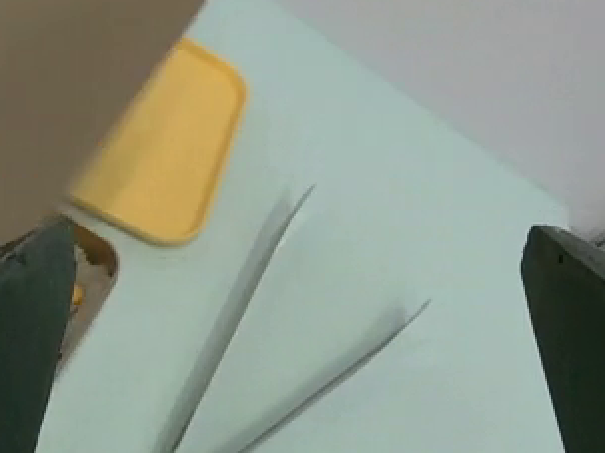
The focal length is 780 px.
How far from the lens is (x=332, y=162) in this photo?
697 millimetres

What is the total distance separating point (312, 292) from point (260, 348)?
72 mm

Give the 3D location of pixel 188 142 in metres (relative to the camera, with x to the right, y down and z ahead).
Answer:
(-0.089, -0.066, 0.610)

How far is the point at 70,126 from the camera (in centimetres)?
33.3

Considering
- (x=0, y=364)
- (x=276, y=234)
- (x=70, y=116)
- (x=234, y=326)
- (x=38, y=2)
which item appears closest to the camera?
(x=0, y=364)

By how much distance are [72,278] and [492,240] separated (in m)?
0.648

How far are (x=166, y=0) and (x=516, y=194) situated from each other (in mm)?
559

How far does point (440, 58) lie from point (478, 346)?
1.020 ft

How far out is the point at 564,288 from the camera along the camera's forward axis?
0.422 feet

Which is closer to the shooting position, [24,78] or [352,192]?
[24,78]

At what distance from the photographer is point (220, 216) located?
0.590 meters

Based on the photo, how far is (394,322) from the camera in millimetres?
623

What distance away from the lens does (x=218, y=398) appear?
0.502m

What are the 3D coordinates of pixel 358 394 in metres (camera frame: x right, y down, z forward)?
(0.039, 0.116, 0.562)

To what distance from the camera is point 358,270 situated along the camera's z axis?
63.4cm

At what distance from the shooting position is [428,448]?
0.566 meters

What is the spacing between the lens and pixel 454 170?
79.2 centimetres

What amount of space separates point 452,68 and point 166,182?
0.372 m

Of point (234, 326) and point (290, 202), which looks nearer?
point (234, 326)

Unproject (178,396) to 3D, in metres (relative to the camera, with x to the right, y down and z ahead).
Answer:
(-0.076, 0.103, 0.488)

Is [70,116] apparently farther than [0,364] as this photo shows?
Yes

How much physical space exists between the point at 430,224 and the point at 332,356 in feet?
0.661

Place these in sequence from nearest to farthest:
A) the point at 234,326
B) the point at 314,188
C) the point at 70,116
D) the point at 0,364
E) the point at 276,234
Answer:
1. the point at 0,364
2. the point at 70,116
3. the point at 234,326
4. the point at 276,234
5. the point at 314,188
